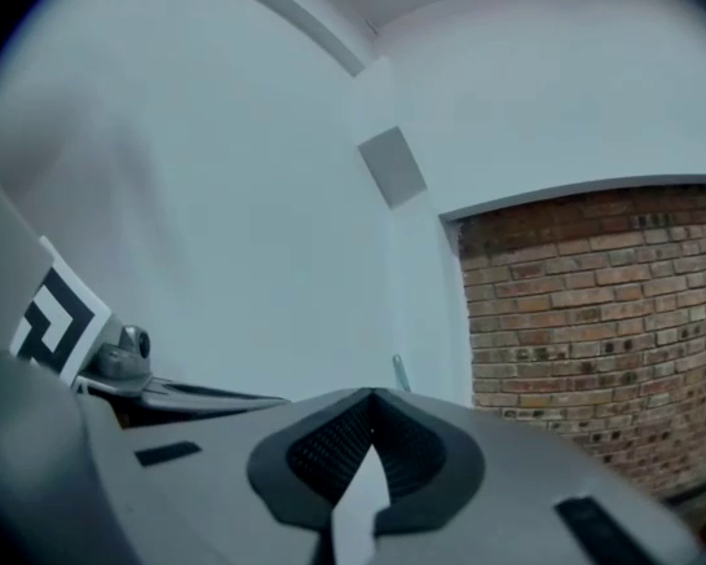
real distance the spot at pixel (x=482, y=148) to the spot at pixel (x=332, y=396) - 71.9 cm
d(the spot at pixel (x=423, y=309), the spot at pixel (x=369, y=160)) - 49.9 cm
the spot at pixel (x=202, y=360) distance to camera - 20.9 cm
